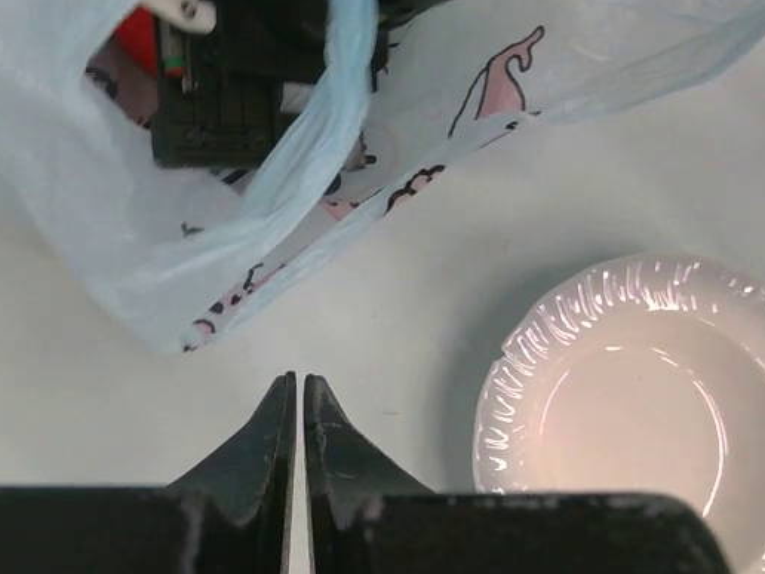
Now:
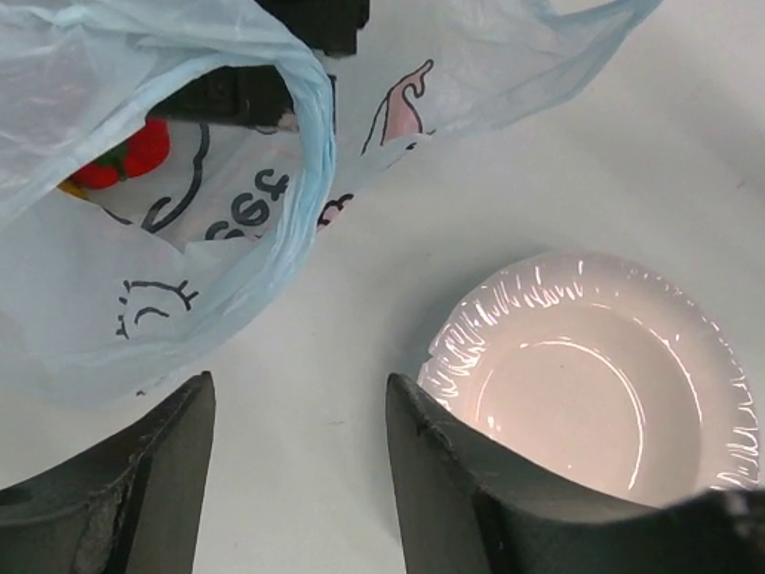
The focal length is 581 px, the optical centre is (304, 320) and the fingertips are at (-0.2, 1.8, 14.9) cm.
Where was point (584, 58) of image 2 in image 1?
[733, 30]
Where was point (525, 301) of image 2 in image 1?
[610, 303]
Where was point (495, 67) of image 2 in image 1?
[620, 36]
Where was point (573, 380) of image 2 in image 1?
[651, 394]
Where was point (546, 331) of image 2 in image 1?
[629, 338]
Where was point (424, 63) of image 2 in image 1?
[534, 30]
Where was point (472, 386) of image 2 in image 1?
[541, 389]
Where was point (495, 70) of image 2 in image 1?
[620, 39]
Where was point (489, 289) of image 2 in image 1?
[574, 287]
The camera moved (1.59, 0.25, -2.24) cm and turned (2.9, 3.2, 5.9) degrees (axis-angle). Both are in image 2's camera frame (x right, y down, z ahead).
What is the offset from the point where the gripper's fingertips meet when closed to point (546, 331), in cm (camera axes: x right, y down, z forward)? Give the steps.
Match in image 1: (629, 338)
Lens distortion: small
Corrected for the turn = (629, 338) rotated by (-2.9, -3.2, -5.9) degrees = (590, 336)
Disparity in x = 590 − 546 = 44 px
Pixels from centre = 590 − 304 = 286 px
Depth = (focal length × move right − pixels from centre × move ahead) / disparity = (581 × 1.59 − 286 × (-2.24)) / 44 = (923.79 − (-640.64)) / 44 = 1564.43 / 44 = 35.6 cm
Right of the camera = (x − centre x) × depth / focal length = (546 − 304) × 35.6 / 581 = 14.8 cm
Down from the camera = (y − centre y) × depth / focal length = (331 − 320) × 35.6 / 581 = 0.7 cm
From the fingertips = (right, down, depth) − fingertips = (14.8, 0.7, 35.6) − (-0.2, 1.8, 14.9) = (15.0, -1.1, 20.7) cm
Between the fingers? no
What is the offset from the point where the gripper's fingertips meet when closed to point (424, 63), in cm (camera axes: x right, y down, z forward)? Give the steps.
Match in image 1: (534, 30)
Lens distortion: small
Corrected for the turn = (534, 30) rotated by (-2.9, -3.2, -5.9) degrees = (464, 51)
Disparity in x = 464 − 424 = 40 px
Pixels from centre = 464 − 304 = 160 px
Depth = (focal length × move right − pixels from centre × move ahead) / disparity = (581 × 1.59 − 160 × (-2.24)) / 40 = (923.79 − (-358.4)) / 40 = 1282.19 / 40 = 32.1 cm
Right of the camera ≈ 6.7 cm
Down from the camera ≈ -14.3 cm
From the fingertips = (right, down, depth) − fingertips = (6.7, -14.3, 32.1) − (-0.2, 1.8, 14.9) = (6.9, -16.1, 17.2) cm
Between the fingers? no
